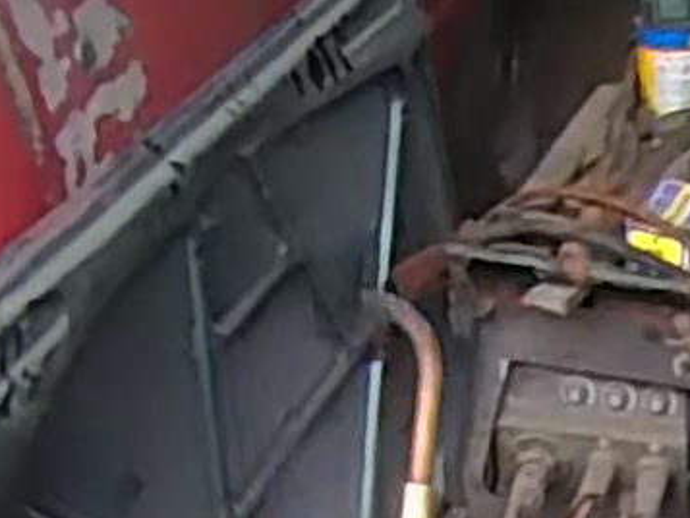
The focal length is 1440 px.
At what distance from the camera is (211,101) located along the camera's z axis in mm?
1584

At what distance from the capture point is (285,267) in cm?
176.3

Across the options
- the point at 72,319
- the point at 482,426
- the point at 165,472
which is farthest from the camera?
the point at 482,426

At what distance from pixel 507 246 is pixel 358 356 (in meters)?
0.39

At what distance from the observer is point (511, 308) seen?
1.64m

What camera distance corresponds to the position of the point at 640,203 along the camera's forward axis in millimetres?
1617

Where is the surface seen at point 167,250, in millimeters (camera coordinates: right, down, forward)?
(-183, -8, 1522)

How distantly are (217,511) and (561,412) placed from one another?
43.9 centimetres

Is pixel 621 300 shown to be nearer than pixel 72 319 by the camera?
No

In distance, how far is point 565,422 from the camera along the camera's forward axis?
1.74 metres

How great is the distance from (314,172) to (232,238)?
18.2 centimetres

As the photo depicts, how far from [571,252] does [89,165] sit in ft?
1.64

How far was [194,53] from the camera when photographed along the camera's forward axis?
154.1 cm

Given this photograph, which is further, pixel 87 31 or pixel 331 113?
pixel 331 113

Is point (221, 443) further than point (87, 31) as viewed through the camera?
Yes

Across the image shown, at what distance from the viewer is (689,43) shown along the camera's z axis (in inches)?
74.76

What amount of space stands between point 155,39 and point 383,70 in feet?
1.62

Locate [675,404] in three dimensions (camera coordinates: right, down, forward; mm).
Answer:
(389, 171, 1664)

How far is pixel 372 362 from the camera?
191.7 cm

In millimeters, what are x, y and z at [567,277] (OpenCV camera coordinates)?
(236, 19, 1516)

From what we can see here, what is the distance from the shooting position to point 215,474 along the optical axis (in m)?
1.65

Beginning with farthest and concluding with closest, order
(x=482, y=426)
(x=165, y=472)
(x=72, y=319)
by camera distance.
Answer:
(x=482, y=426) → (x=165, y=472) → (x=72, y=319)

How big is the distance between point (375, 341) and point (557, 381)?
27.9cm
